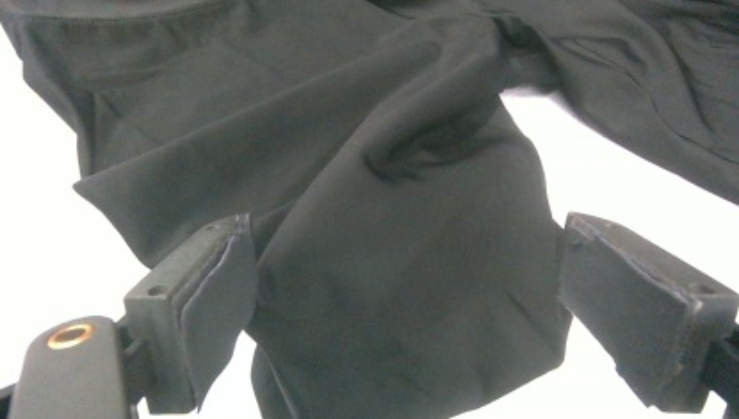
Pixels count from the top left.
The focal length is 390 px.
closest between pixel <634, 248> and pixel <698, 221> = pixel <634, 248>
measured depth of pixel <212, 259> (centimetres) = 7.5
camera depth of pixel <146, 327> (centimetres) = 6.2
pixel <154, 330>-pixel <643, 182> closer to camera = pixel <154, 330>
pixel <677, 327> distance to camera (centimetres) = 6.3
